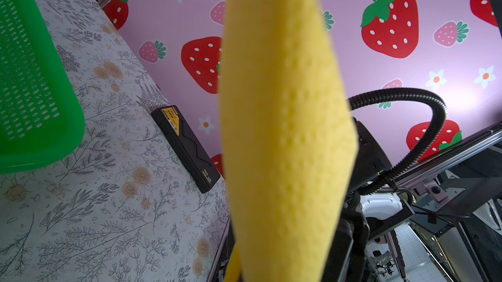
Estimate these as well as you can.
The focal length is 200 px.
**Question:** Where would you grab the black box at (167, 116), its left or right side, to pull it out toward the nearest side edge of the image?
**Answer:** left

**Question:** Should a centred tool travel towards or away from the right side of the frame to grab the green basket at (37, 110)?
**Answer:** away from

